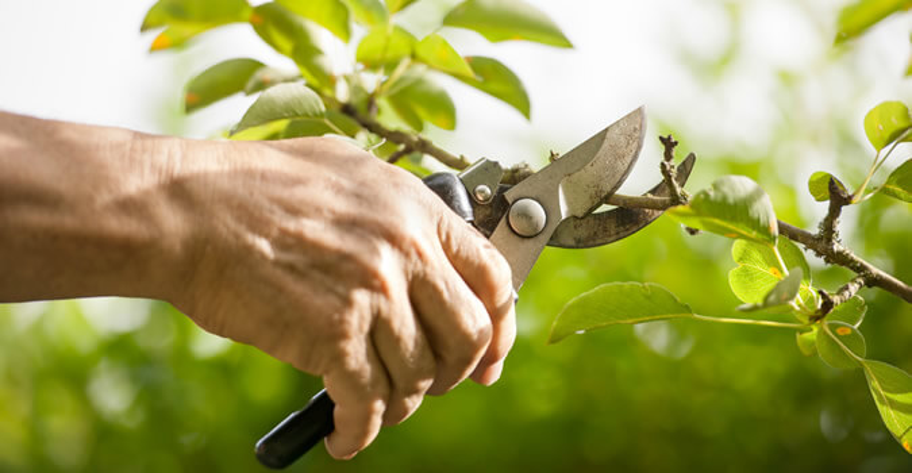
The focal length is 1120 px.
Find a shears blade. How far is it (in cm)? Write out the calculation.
Pixel: (568, 189)
Opposite edges: (501, 253), (645, 116)
Span in pixels = sqrt((645 - 501)**2 + (253 - 116)**2) = 199 px
True span ~ 8.2 cm
Depth = focal length * true span / span in pixels = 1120 * 8.2 / 199 = 46.2 cm
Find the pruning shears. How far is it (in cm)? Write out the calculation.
Pixel: (515, 233)
Opposite edges: (256, 447), (645, 127)
Span in pixels = sqrt((645 - 256)**2 + (447 - 127)**2) = 504 px
True span ~ 21.0 cm
Depth = focal length * true span / span in pixels = 1120 * 21.0 / 504 = 46.7 cm
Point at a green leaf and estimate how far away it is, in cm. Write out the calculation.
Pixel: (618, 308)
Opposite edges: (554, 320), (687, 304)
Span in pixels = sqrt((687 - 554)**2 + (320 - 304)**2) = 134 px
True span ~ 5.0 cm
Depth = focal length * true span / span in pixels = 1120 * 5.0 / 134 = 41.8 cm
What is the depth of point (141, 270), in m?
0.39
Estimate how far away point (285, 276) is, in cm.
39.2
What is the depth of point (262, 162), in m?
0.40
